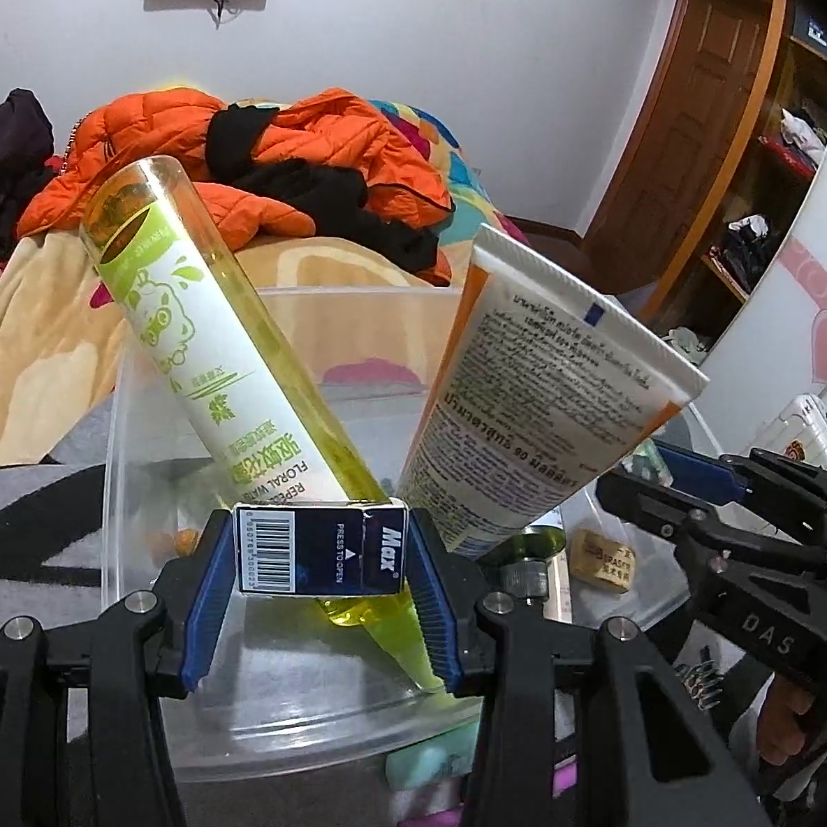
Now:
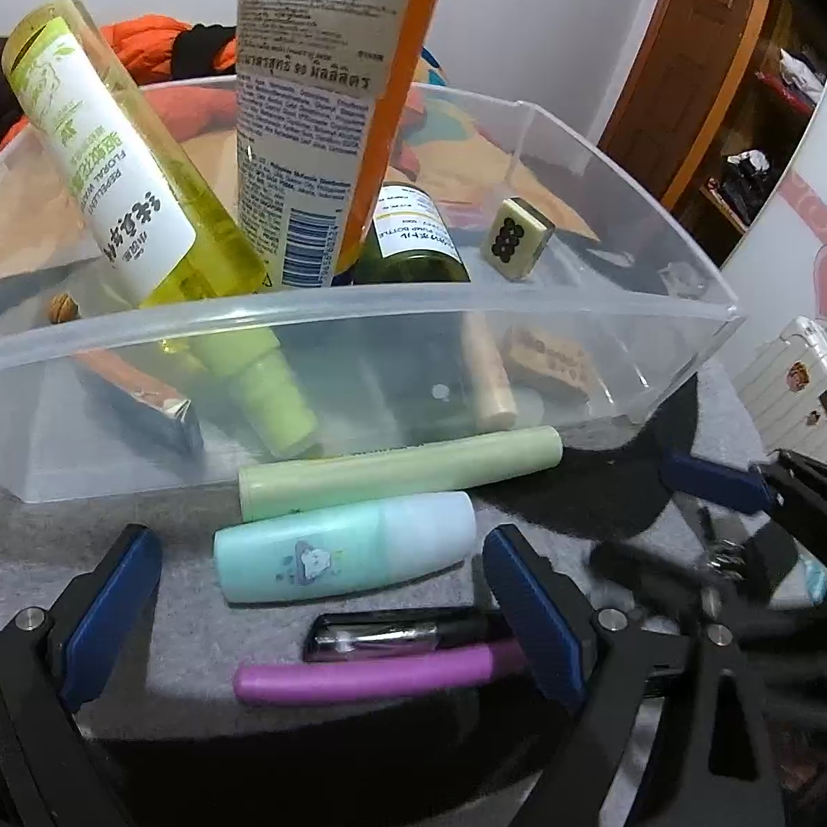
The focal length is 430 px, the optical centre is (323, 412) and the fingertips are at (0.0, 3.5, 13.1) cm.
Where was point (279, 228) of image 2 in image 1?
[451, 542]
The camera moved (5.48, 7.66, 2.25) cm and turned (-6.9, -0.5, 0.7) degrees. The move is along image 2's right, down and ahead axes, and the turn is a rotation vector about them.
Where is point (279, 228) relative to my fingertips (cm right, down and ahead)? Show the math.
Match in image 1: (451, 542)
Lens distortion: too large to triangulate
Estimated depth ~ 11.1 cm
Right of the camera ~ -1.2 cm
Down from the camera ~ -5.1 cm
Offset = (right, down, depth) - fingertips = (-1.2, -5.1, 11.1) - (0.0, 3.5, 13.1) = (-1.2, -8.6, -2.0) cm
Between the fingers? no
